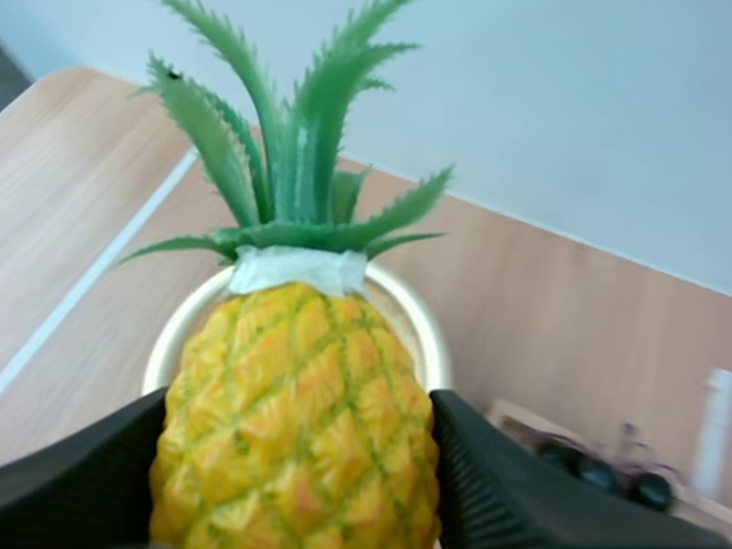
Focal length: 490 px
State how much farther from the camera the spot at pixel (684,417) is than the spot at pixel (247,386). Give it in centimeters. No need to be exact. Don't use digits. twenty-two centimetres
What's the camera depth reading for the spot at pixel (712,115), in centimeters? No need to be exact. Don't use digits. twenty-five centimetres
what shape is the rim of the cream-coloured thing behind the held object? The rim is round.
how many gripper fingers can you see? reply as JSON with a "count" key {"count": 2}
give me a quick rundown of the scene A yellow pineapple, likely a fake one, with green leaves is held in the black gripper above a wood-look surface. Behind it is a pale item with a raised rim, and at the lower right there's a light-coloured box or tray holding dark, shiny things with purplish stems. A plain pale blue-grey area fills the background at the top.
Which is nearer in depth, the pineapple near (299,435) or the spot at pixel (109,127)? the pineapple near (299,435)
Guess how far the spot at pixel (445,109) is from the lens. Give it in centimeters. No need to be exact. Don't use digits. thirty-four centimetres
